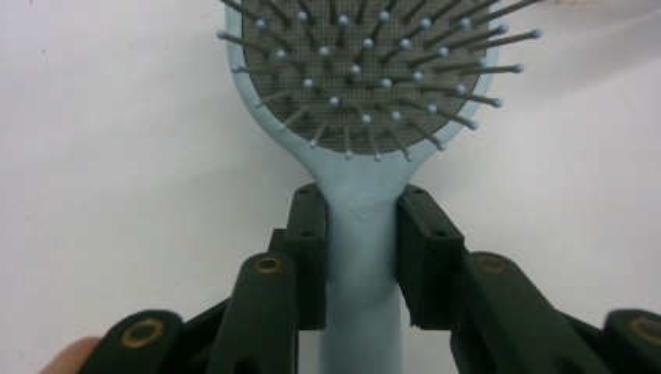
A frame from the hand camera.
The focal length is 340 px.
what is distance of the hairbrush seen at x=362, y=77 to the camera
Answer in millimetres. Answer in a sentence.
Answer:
Along the camera's viewing axis, the hairbrush seen at x=362, y=77 is 79 mm out.
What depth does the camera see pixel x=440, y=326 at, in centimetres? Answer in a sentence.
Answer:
Along the camera's viewing axis, pixel x=440, y=326 is 7.8 cm out.
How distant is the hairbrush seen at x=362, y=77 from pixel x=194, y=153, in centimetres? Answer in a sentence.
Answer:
The distance separating pixel x=194, y=153 and the hairbrush seen at x=362, y=77 is roughly 8.7 cm.
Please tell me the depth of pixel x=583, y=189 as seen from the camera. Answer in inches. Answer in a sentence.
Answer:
The distance from the camera to pixel x=583, y=189 is 5.8 in.
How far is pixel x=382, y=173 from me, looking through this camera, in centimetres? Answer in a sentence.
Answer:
Along the camera's viewing axis, pixel x=382, y=173 is 8.7 cm out.
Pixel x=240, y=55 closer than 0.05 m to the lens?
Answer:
nope
